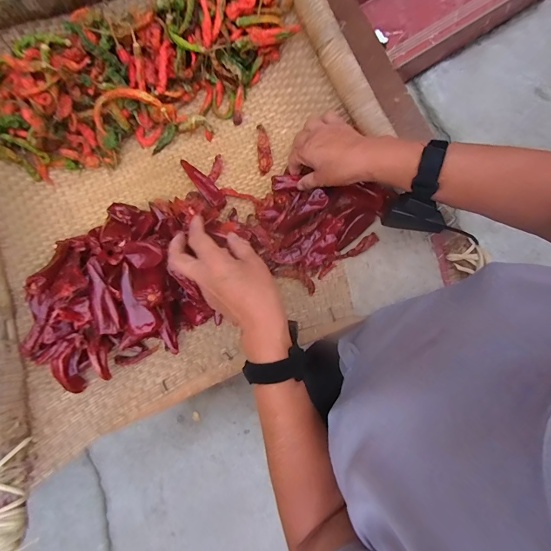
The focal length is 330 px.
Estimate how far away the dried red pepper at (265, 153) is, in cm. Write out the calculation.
Edges: (260, 124), (267, 174)
True size ≈ 8.1 cm
Size in the image = √((267 − 260)² + (174 − 124)²) = 50 px
Depth = focal length × true size / size in the image = 330 × 8.1 / 50 = 53.5 cm
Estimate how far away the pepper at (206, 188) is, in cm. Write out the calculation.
Edges: (182, 159), (223, 207)
True size ≈ 9.9 cm
Size in the image = √((223 − 182)² + (207 − 159)²) = 63 px
Depth = focal length × true size / size in the image = 330 × 9.9 / 63 = 51.9 cm
